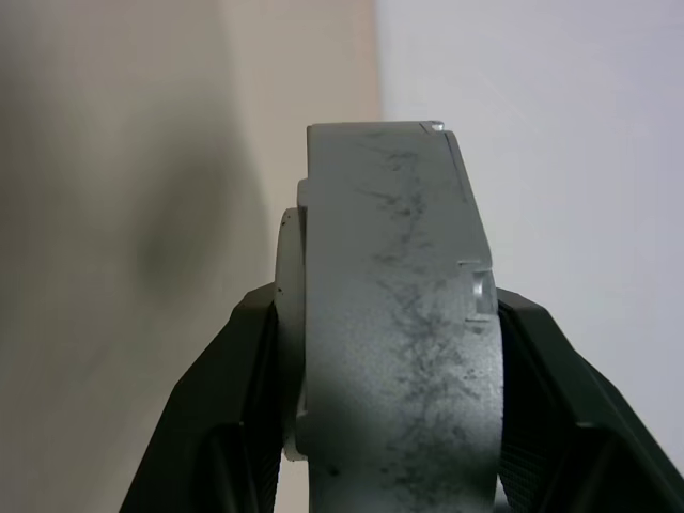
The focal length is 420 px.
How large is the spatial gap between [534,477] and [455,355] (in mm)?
23

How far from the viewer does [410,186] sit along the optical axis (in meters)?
0.08

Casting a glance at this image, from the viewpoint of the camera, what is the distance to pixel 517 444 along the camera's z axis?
0.07m

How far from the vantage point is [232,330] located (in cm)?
7.2

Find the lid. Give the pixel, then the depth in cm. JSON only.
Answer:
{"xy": [401, 322], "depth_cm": 6.3}

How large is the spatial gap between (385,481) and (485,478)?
1.5 cm

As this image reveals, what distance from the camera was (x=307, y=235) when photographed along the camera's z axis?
0.229 feet

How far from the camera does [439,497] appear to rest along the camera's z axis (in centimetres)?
6.2

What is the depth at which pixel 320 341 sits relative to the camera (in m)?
0.06

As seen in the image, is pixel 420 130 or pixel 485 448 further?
pixel 420 130

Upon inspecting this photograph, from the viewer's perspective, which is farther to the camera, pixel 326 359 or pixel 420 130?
pixel 420 130

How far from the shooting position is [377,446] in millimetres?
61

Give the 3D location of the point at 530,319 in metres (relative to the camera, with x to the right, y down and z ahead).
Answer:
(0.033, 0.010, 0.074)

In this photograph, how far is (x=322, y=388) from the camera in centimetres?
6.2

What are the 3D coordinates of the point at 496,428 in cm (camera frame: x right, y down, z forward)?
(2.3, 2.5, 6.1)

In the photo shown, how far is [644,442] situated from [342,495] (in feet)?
0.14
